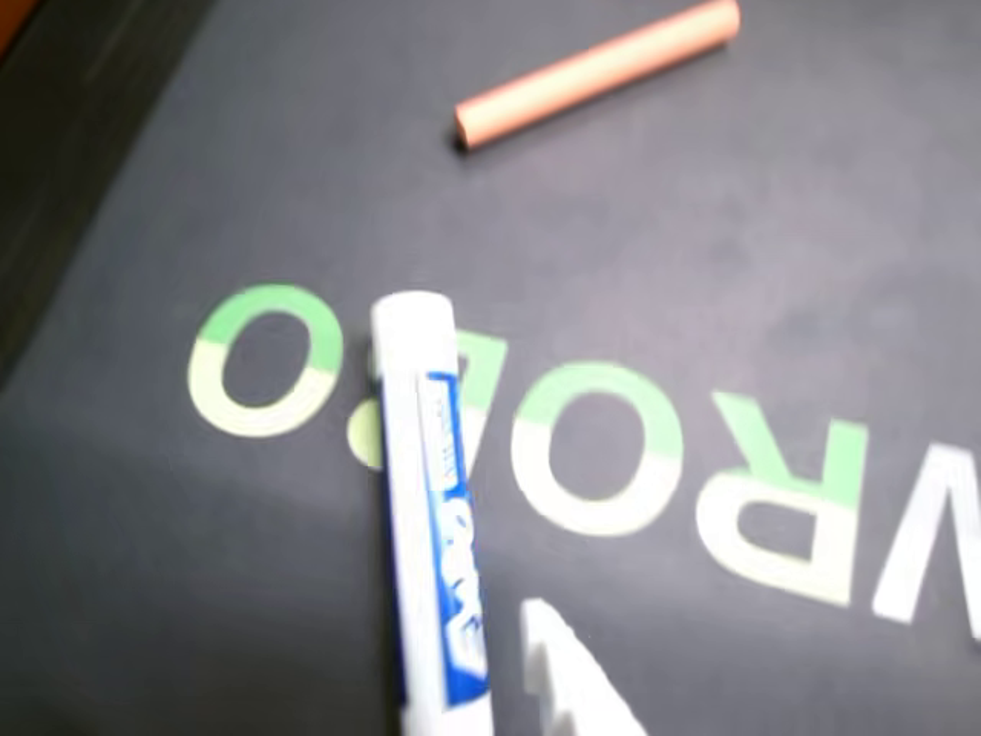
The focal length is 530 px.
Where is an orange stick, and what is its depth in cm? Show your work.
Position in the image: (598, 71)
Opposite edges: (589, 49), (606, 91)
Span in pixels = √((606 − 589)² + (91 − 49)²) = 45 px
Actual span ≈ 1.2 cm
Distance = focal length × actual span / span in pixels = 530 × 1.2 / 45 = 14.1 cm
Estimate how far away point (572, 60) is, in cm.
15.2
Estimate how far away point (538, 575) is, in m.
0.117
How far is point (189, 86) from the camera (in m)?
0.160
